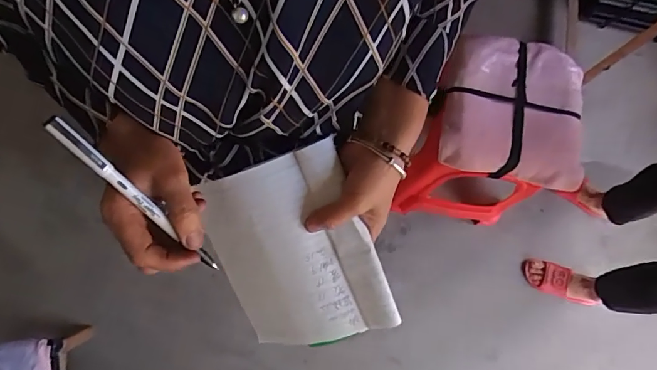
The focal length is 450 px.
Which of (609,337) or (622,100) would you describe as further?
(622,100)

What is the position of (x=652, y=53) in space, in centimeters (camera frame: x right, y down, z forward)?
(135.3, -54.9, 189.5)

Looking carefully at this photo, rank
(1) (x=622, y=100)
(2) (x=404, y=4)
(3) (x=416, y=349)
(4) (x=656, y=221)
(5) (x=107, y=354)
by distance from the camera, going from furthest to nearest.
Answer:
(1) (x=622, y=100)
(4) (x=656, y=221)
(3) (x=416, y=349)
(5) (x=107, y=354)
(2) (x=404, y=4)

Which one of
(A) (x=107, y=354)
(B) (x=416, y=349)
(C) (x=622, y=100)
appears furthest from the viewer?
(C) (x=622, y=100)

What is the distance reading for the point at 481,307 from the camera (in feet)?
4.874

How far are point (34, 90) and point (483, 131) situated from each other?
4.554 feet

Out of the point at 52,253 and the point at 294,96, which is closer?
the point at 294,96

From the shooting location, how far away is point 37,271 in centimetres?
130.3

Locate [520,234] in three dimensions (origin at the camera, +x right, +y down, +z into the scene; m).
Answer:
(0.631, 0.164, 1.490)

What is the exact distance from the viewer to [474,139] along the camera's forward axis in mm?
1002

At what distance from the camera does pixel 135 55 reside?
296 millimetres

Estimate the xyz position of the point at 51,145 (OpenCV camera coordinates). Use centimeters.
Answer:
(-86.9, -12.3, 142.5)

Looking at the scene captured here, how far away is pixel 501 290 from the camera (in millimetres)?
1483

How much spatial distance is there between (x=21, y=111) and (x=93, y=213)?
420mm

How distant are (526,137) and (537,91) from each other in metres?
0.117

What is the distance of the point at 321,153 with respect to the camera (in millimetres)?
421

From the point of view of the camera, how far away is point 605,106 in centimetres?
177.7

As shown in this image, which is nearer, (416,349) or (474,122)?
(474,122)

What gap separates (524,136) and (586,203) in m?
0.626

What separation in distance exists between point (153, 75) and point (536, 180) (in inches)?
36.55

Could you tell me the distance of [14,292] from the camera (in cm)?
126.3

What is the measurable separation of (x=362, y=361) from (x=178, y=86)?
49.40 inches

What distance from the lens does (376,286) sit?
0.448m
